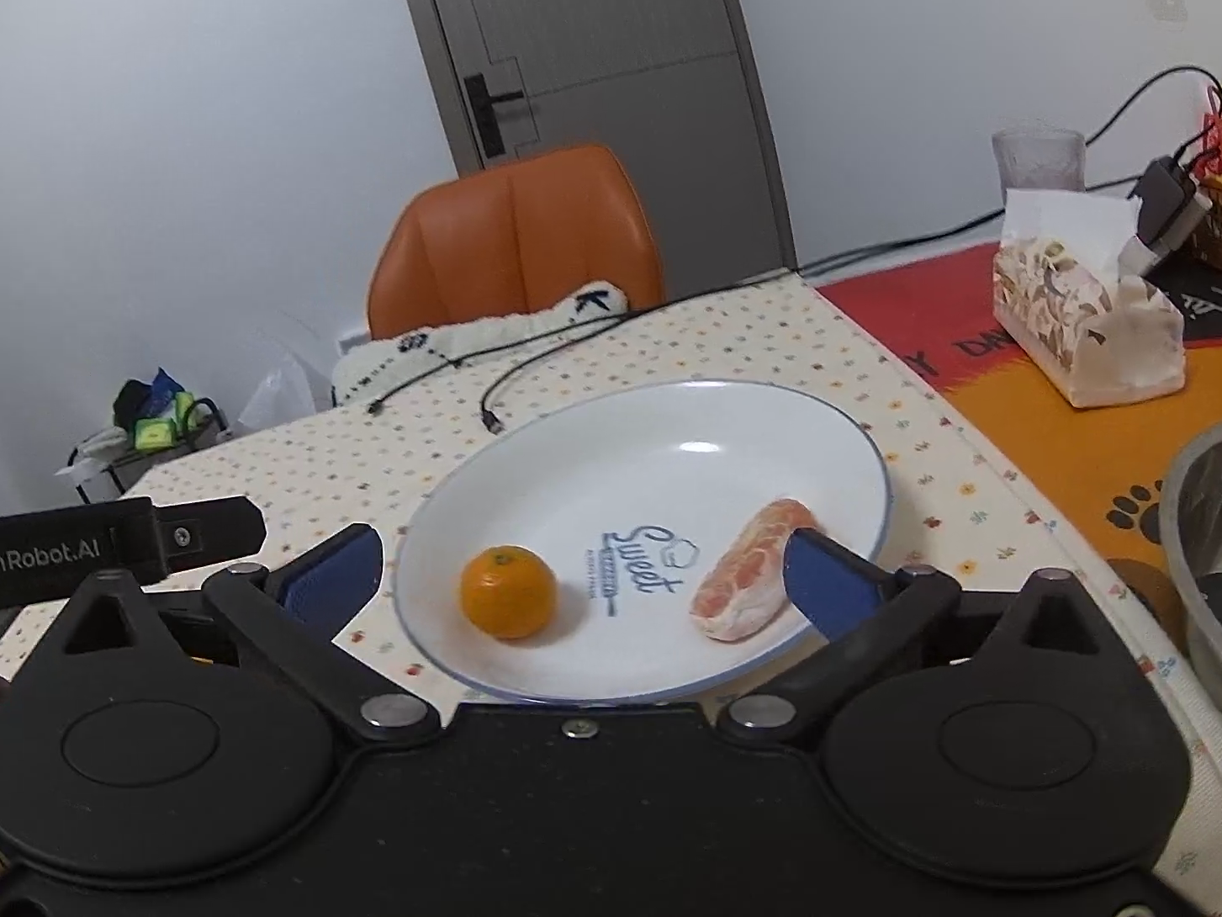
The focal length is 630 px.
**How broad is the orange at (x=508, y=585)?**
3.8 centimeters

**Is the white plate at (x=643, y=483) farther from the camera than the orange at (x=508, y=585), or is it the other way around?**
The white plate

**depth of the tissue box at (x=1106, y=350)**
24.1 centimeters

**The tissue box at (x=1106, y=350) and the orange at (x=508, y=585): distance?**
31.4 centimeters

